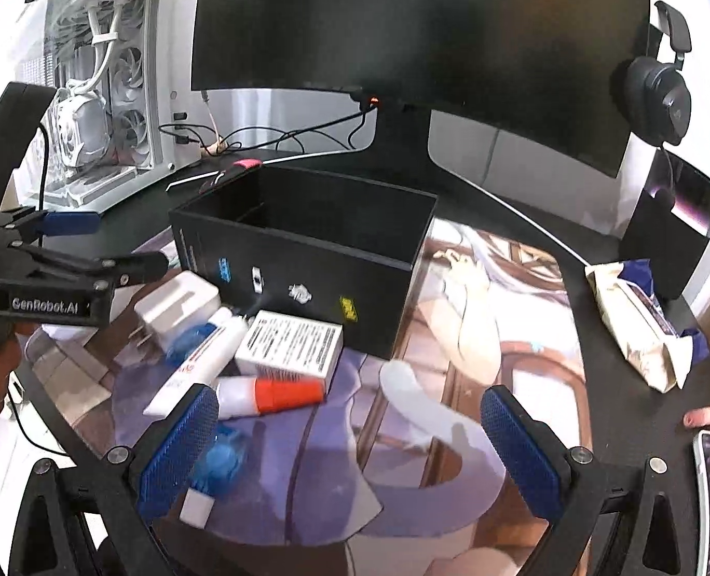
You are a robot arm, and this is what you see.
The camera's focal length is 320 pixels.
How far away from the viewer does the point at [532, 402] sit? 18.1 cm
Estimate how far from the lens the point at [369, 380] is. 19.0 cm
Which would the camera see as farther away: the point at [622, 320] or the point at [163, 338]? The point at [622, 320]
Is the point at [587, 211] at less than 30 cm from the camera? Nope
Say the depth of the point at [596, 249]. 39.2 cm
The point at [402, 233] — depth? 27.3 cm
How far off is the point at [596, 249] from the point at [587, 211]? 13.5 cm
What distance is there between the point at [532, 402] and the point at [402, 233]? 17.3 cm
